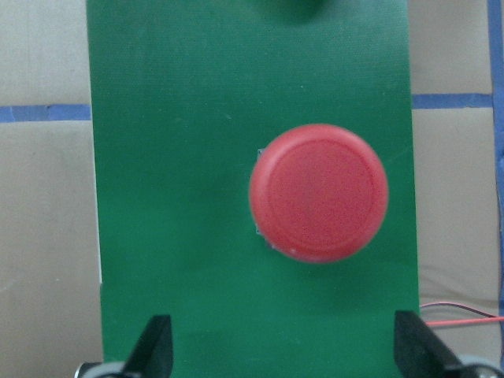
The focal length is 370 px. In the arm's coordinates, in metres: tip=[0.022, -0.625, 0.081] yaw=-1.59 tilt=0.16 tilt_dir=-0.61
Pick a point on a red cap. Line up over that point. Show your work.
Red cap: pixel (318, 191)
Going straight down, the gripper lands at: (278, 316)
Error right in the image: about 0.013 m
Error up in the image: about 0.056 m
Image right, in the arm's axes = (cos(yaw), sin(yaw)) = (cos(-1.59), sin(-1.59)) = (-0.019, -1.000)
Image up, in the arm's axes = (-sin(yaw), cos(yaw)) = (1.000, -0.019)
Move = error right * image right + error up * image up = 0.013 * (-0.019, -1.000) + 0.056 * (1.000, -0.019) = (0.056, -0.014) m
Goal = tip + move = (0.022, -0.625) + (0.056, -0.014) = (0.078, -0.639) m
Length of the move = sqrt(0.056^2 + (-0.014)^2) = 0.058 m
Lined up before moving (within 0.02 m)? 0.058 >= 0.02, so no
